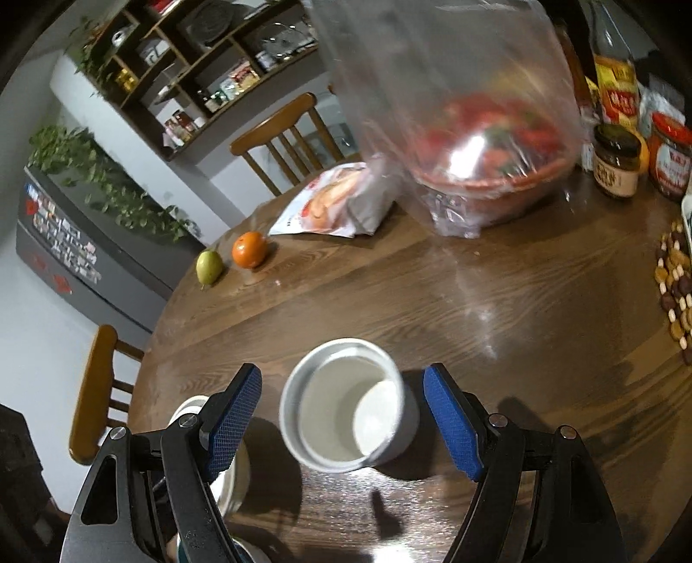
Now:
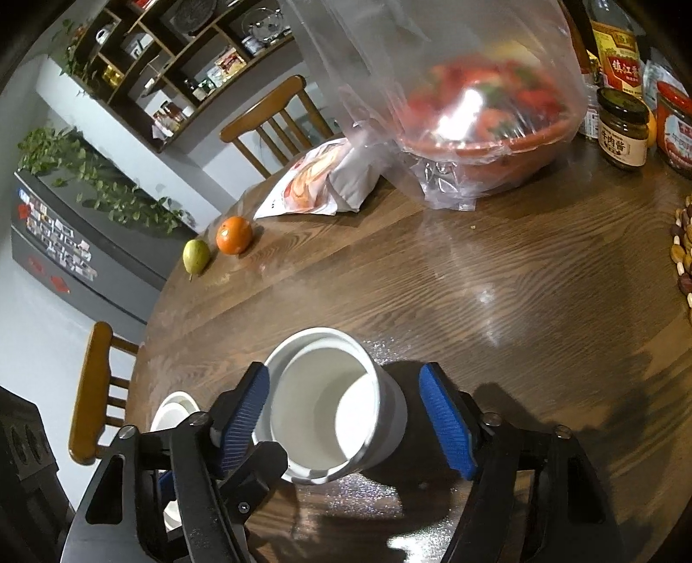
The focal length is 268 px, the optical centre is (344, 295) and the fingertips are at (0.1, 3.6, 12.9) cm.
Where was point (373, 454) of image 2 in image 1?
[386, 453]
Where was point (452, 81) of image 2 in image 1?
[464, 121]
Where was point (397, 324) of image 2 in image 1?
[409, 337]
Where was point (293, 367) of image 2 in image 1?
[320, 373]
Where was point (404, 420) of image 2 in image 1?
[416, 422]
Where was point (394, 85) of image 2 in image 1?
[413, 122]
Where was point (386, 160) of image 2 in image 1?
[401, 189]
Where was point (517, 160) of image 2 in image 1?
[518, 196]
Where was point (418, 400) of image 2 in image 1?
[424, 402]
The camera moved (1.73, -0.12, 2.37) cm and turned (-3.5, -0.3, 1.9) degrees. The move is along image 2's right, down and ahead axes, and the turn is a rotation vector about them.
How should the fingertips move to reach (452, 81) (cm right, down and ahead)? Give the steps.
In image 1: (464, 121)
Lens distortion: noticeable, but triangulation still works here
Corrected for the turn = (464, 121) rotated by (3.5, 0.3, -1.9) degrees = (465, 92)
Disparity in x = 465 − 452 = 13 px
Pixels from centre = 465 − 344 = 121 px
Depth = (focal length × move right − pixels from centre × move ahead) / disparity = (268 × 1.73 − 121 × 2.37) / 13 = (463.64 − 286.77) / 13 = 176.87 / 13 = 13.6 cm
Right of the camera ≈ 7.9 cm
Down from the camera ≈ -15.6 cm
Offset = (right, down, depth) − fingertips = (7.9, -15.6, 13.6) − (0.1, 3.6, 12.9) = (7.8, -19.2, 0.7) cm
Would the fingertips close on that exact spot? no
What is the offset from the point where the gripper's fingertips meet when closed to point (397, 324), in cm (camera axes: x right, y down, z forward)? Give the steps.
In image 1: (409, 337)
Lens distortion: too large to triangulate
Estimated depth ≈ 19.3 cm
Right of the camera = (x − centre x) × depth / focal length = (397 − 344) × 19.3 / 268 = 3.8 cm
Down from the camera = (y − centre y) × depth / focal length = (324 − 295) × 19.3 / 268 = 2.1 cm
Offset = (right, down, depth) − fingertips = (3.8, 2.1, 19.3) − (0.1, 3.6, 12.9) = (3.7, -1.5, 6.4) cm
Would the fingertips close on that exact spot? no
